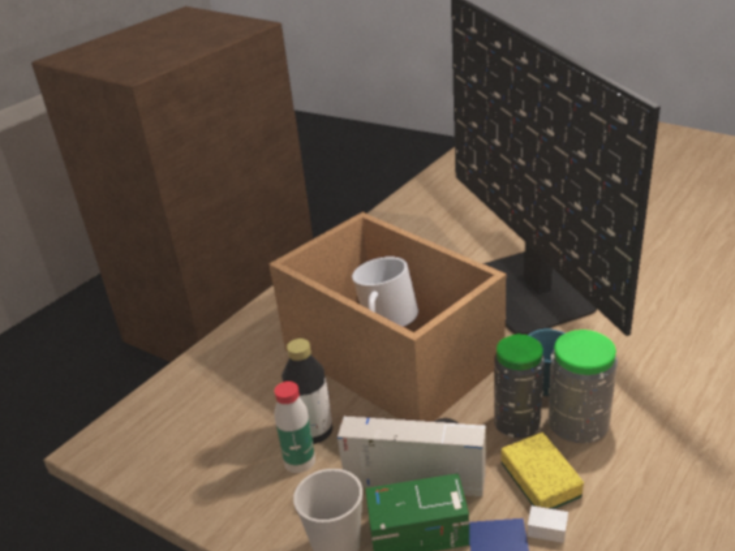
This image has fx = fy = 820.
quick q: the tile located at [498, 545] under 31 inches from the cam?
No
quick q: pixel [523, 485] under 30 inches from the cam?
No
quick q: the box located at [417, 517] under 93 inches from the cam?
Yes
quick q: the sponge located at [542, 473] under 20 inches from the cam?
No
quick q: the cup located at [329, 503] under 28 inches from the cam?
No
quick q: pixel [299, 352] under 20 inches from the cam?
No
